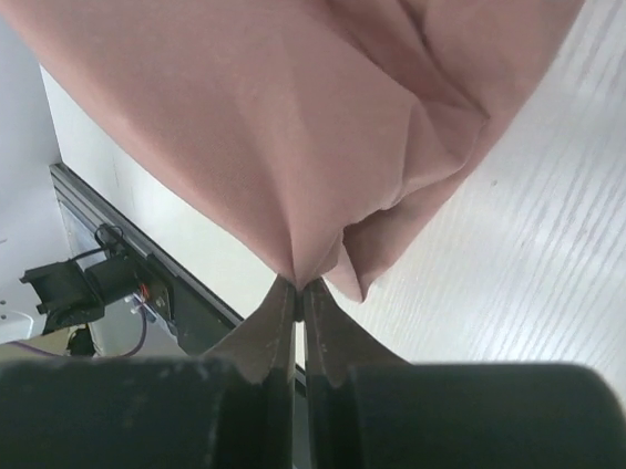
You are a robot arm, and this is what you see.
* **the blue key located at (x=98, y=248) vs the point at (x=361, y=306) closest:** Not in the image
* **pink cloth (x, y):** (x=280, y=91)
